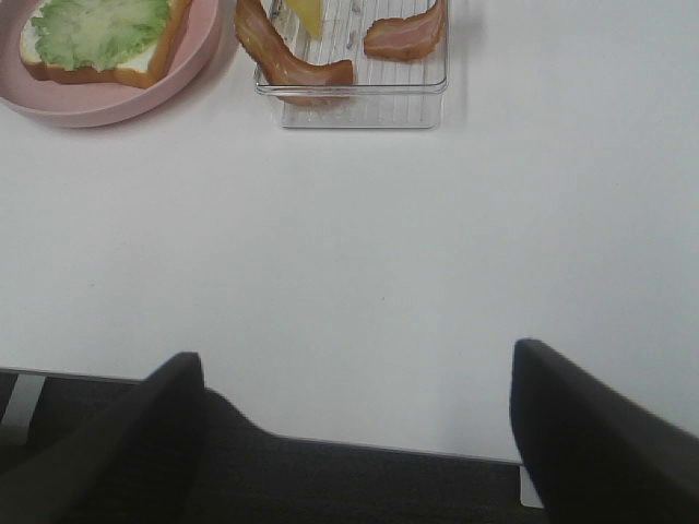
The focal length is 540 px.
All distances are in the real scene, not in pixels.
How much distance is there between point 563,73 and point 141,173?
1.060 feet

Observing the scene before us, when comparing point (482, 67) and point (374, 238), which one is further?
point (482, 67)

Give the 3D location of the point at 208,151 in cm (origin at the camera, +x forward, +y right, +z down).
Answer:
(41.5, -10.7, -6.9)

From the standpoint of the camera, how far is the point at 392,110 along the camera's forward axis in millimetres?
385

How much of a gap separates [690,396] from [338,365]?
0.640 feet

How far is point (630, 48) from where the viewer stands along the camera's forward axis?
1.349ft

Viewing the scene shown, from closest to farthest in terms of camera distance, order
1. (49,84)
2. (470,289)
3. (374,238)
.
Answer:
(470,289) → (374,238) → (49,84)

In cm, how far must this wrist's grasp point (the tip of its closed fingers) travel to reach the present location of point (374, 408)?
20.7

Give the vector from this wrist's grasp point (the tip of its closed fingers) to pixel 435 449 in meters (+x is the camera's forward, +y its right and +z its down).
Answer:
(0.182, 0.047, 0.083)

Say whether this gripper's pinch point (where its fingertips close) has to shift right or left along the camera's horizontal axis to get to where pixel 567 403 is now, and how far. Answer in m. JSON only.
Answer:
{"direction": "right", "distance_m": 0.036}

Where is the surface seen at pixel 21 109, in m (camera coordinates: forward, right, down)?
(0.411, -0.244, -0.099)

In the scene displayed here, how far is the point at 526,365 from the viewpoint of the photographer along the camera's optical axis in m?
0.107

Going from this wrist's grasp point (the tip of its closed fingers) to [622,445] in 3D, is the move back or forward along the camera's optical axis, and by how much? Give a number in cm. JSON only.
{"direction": "back", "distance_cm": 4.5}

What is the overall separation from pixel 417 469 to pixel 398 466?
0.035 feet

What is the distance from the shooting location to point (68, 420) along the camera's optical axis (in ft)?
1.107

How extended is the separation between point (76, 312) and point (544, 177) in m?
0.326

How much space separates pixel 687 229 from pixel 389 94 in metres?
0.205

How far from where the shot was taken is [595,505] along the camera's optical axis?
8.4 centimetres

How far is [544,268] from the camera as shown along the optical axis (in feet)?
1.123

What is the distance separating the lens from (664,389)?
0.303 m

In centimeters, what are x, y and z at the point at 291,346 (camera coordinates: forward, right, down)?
(33.9, -3.6, 6.5)

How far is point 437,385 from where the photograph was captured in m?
0.317

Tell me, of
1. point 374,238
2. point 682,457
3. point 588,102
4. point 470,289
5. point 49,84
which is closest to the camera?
point 682,457

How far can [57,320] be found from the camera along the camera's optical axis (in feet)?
1.201

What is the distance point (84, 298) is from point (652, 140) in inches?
15.69

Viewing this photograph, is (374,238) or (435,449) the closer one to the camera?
(435,449)

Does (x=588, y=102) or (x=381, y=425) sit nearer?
(x=381, y=425)
